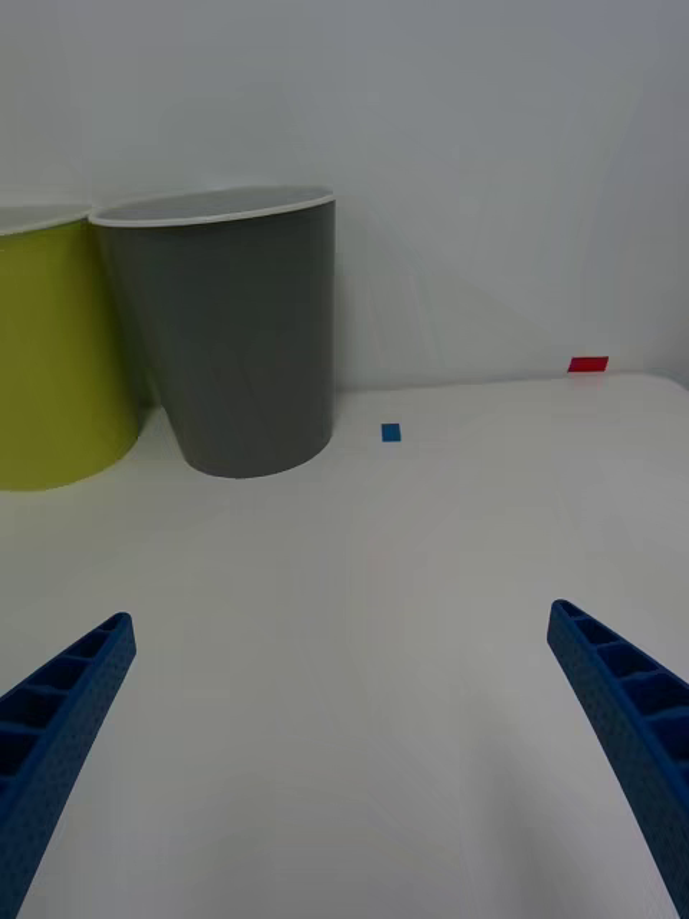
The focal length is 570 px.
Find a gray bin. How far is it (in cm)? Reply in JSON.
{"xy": [231, 339], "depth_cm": 45.9}
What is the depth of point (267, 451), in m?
0.527
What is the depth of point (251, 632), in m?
0.376
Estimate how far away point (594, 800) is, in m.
0.252
